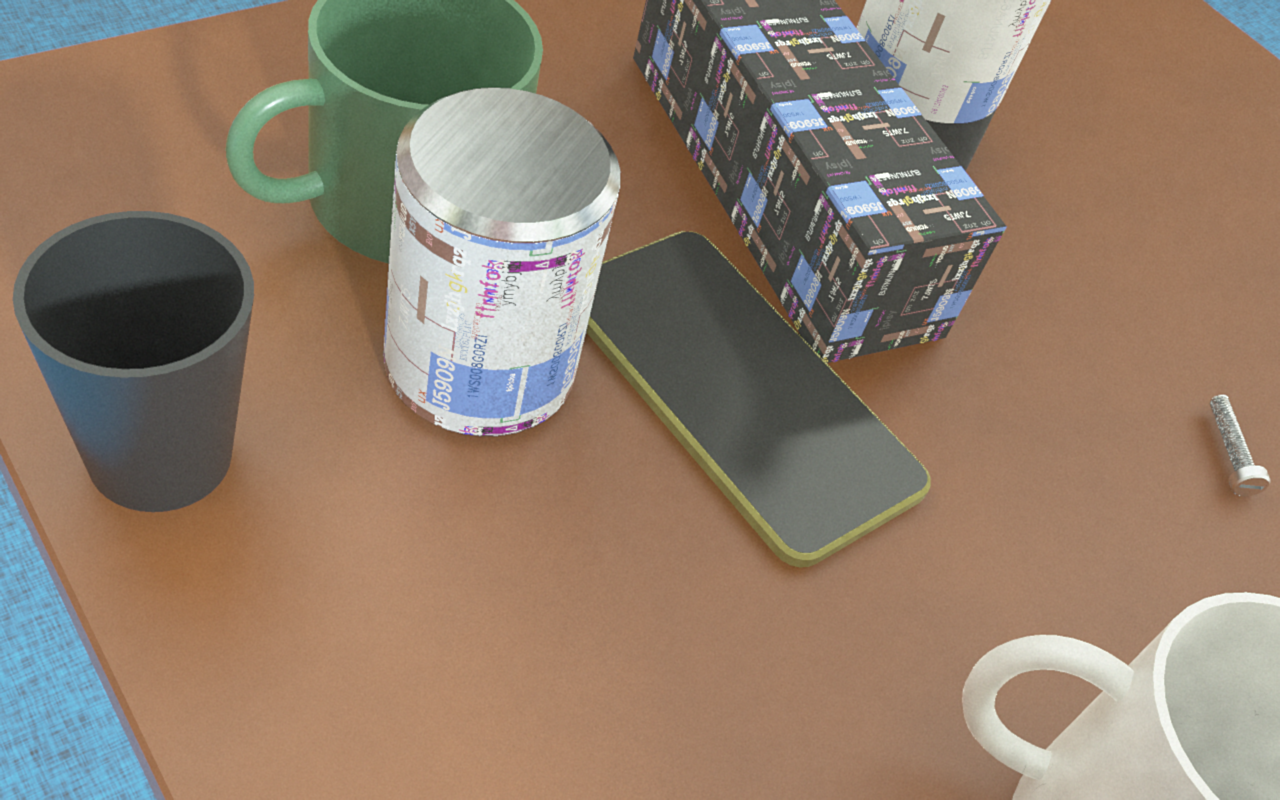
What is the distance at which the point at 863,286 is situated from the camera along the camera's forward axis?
52.3cm

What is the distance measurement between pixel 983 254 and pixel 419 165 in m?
0.24

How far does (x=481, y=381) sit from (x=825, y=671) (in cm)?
15.7

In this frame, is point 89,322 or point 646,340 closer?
point 89,322

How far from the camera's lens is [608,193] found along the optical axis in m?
0.44

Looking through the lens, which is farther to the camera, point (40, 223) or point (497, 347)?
point (40, 223)

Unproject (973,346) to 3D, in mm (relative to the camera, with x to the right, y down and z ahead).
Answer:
(145, -23, 582)

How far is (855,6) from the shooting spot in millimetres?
733

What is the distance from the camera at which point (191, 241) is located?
430 mm

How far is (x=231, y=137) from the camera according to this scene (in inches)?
19.58

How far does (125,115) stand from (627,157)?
220 millimetres

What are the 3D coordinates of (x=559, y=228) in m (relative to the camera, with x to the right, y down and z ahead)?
(-0.025, -0.054, 0.423)

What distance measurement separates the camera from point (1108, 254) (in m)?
0.64

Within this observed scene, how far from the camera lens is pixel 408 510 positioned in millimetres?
475

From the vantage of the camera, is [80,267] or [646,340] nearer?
[80,267]

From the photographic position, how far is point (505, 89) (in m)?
0.46

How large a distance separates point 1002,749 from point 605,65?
384 millimetres

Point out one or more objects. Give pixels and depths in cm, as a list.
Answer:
- mug [369,122]: 49.5 cm
- bolt [1238,451]: 55.7 cm
